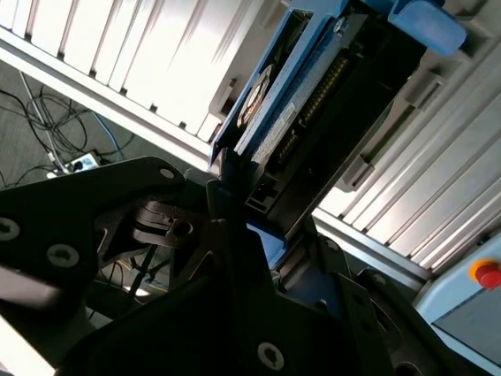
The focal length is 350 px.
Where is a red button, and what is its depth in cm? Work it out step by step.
Pixel: (489, 274)
Edge pixels: (480, 283), (499, 268)
Apparent size = sqrt((499 - 480)**2 + (283 - 268)**2) = 24 px
Actual size ~ 2.8 cm
Depth = focal length * actual size / apparent size = 350 * 2.8 / 24 = 40.8 cm
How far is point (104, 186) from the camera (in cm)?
9.2
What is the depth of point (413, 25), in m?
0.098
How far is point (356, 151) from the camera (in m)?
0.121
